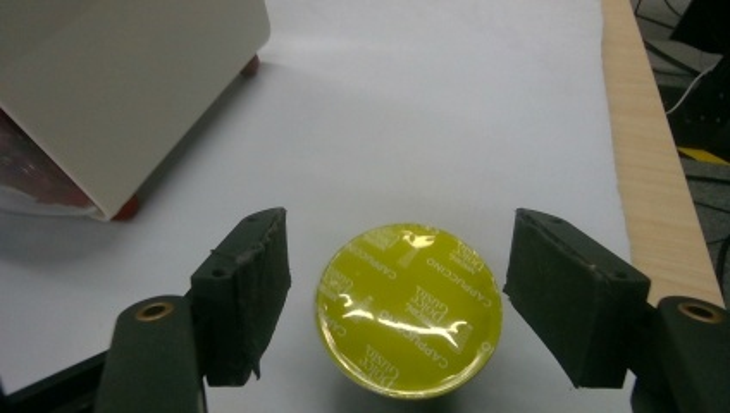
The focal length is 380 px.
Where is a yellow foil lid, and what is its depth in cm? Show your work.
Location: (410, 310)
Opposite edges: (317, 311), (500, 311)
Apparent span = 500 − 317 = 183 px
True span ≈ 5.1 cm
Depth = focal length × true span / apparent span = 380 × 5.1 / 183 = 10.6 cm
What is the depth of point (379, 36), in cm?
27.4
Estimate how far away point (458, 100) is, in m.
0.224
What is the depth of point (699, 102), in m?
1.192
